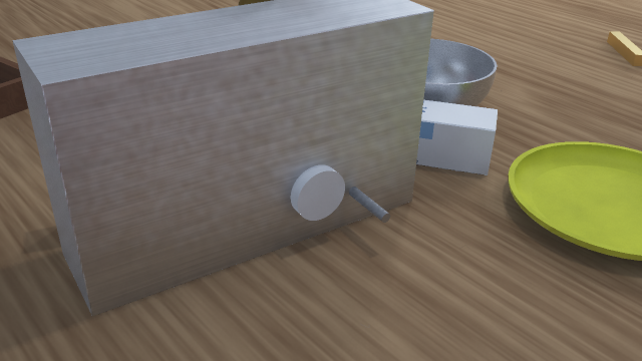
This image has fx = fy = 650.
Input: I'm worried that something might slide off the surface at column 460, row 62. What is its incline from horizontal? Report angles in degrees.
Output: 76°.
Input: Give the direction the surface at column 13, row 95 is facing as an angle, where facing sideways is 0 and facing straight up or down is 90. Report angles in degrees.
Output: 0°.
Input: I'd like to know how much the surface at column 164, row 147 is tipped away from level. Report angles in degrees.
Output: 90°.
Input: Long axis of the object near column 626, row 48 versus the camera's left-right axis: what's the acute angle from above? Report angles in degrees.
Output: 89°.
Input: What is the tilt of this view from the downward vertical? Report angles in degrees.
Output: 58°.
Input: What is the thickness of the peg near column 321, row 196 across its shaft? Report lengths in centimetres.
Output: 3 cm.
